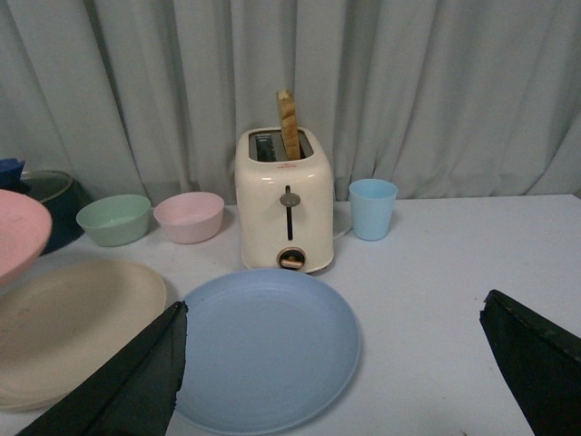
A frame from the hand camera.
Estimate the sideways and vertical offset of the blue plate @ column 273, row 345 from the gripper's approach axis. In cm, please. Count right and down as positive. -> (-2.8, 25.5)
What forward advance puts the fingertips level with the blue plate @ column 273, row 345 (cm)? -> 20.8
